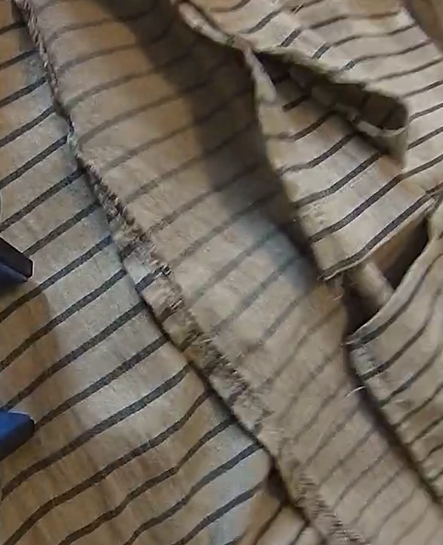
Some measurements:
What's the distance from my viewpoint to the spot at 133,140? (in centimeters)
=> 17.2
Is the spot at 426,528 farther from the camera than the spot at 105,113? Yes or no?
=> Yes
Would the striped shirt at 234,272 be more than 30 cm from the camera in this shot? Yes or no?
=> No
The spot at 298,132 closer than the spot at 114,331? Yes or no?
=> No
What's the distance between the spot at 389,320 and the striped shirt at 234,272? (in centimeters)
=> 5.7
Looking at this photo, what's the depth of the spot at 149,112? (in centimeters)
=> 17.8
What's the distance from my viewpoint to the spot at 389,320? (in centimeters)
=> 18.7
